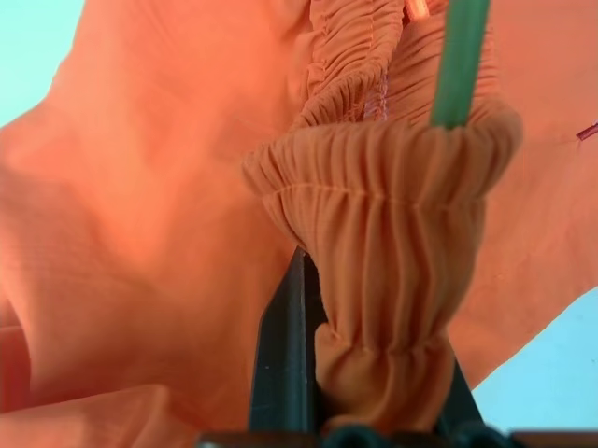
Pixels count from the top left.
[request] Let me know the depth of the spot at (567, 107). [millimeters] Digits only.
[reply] 163
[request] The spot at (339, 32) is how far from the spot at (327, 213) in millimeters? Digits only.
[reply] 59
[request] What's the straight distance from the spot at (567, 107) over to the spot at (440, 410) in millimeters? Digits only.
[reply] 162
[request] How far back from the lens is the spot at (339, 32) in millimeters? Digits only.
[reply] 99
